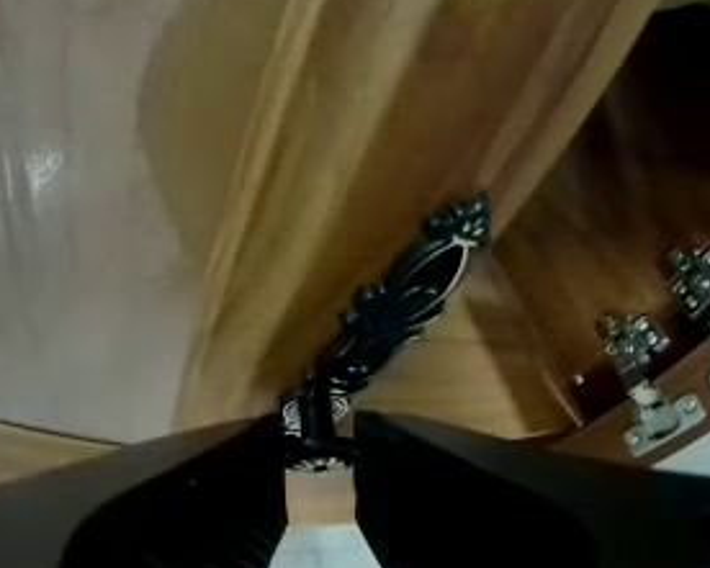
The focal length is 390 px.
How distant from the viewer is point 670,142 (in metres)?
0.276

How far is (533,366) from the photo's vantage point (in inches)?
13.91

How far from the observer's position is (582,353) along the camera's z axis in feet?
1.126

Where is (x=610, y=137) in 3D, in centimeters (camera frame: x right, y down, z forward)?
(25.2, -13.4, 33.0)

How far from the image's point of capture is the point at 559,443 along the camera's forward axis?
1.071 ft

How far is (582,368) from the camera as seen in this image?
0.340 meters

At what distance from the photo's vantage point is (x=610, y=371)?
313 millimetres

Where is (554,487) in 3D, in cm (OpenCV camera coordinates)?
(3.2, 3.3, 5.8)

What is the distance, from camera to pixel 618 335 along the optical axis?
1.005 ft

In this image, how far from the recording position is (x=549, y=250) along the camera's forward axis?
0.391 meters

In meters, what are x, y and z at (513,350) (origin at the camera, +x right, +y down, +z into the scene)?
(0.146, 0.064, 0.354)

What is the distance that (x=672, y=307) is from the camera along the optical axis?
0.271m

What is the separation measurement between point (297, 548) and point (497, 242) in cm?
51.6
